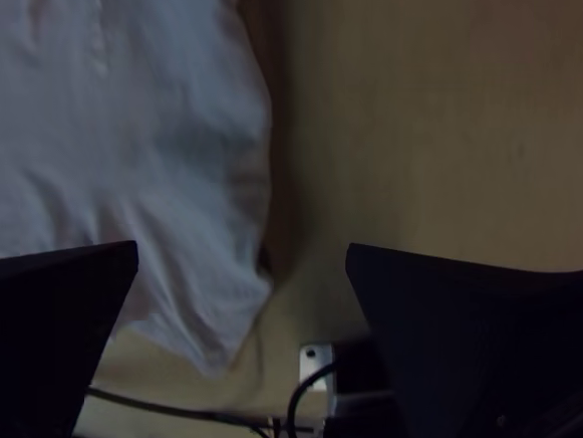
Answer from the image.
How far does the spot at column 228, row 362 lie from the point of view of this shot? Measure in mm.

277 mm

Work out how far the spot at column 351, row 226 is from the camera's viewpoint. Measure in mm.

228 mm

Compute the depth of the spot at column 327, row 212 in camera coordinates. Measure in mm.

225 mm

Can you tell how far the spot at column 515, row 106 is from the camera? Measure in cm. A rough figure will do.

19 cm

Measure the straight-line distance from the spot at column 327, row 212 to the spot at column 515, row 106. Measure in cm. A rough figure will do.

15 cm

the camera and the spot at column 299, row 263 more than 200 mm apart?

yes

